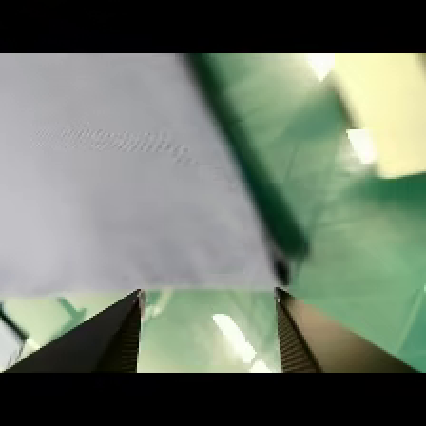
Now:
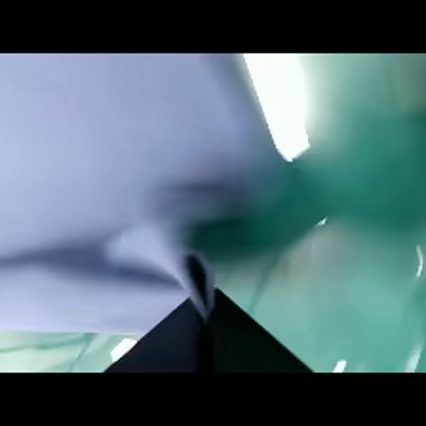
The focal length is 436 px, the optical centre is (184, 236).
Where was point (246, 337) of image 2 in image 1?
on the gripper
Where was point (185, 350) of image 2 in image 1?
on the gripper
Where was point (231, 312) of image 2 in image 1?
on the gripper
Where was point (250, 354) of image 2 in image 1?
on the gripper
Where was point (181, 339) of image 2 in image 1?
on the gripper
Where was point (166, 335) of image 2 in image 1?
on the gripper
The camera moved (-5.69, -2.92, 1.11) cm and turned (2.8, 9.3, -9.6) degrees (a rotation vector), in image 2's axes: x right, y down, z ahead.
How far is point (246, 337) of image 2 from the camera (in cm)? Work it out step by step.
Match in image 1: it moves with the camera, so can't triangulate
Depth ≈ 12.4 cm
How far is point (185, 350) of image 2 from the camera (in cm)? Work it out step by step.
Match in image 1: it moves with the camera, so can't triangulate
Depth ≈ 11.5 cm
